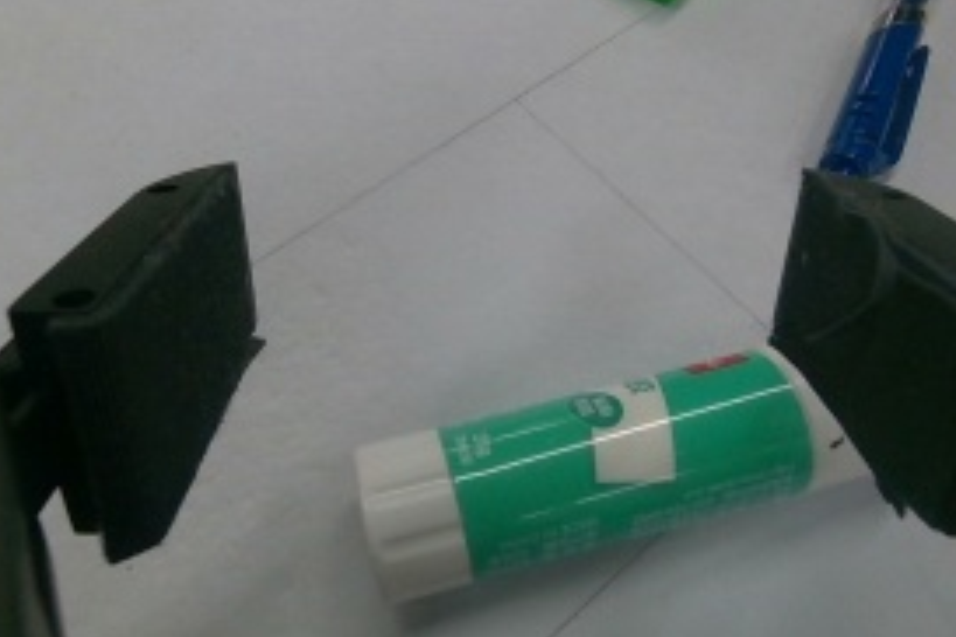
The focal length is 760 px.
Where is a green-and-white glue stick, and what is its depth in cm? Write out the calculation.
Position in the image: (506, 491)
Endpoints: (589, 394), (624, 536)
Span in the image = sqrt((624 - 589)^2 + (536 - 394)^2) = 146 px
Physical span ≈ 2.3 cm
Depth = focal length * physical span / span in the image = 760 * 2.3 / 146 = 12.0 cm
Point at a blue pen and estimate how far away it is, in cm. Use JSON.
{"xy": [866, 141], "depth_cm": 16.7}
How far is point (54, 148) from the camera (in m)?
0.176
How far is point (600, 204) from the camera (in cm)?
17.0
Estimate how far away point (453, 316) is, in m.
0.157
